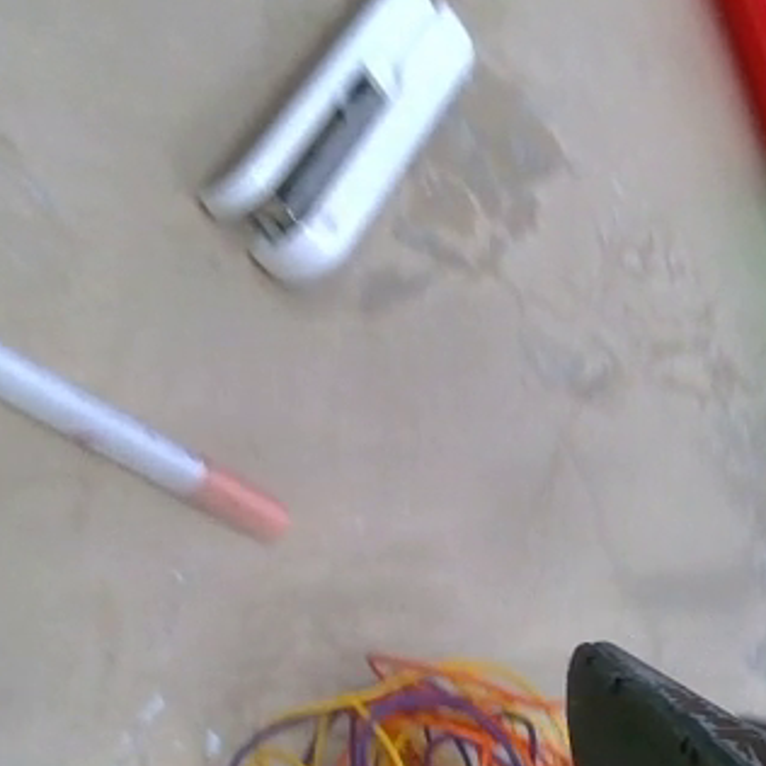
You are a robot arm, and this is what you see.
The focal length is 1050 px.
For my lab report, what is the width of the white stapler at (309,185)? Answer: 3.8 cm or so.
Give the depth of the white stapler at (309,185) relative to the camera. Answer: Looks like 29.2 cm.
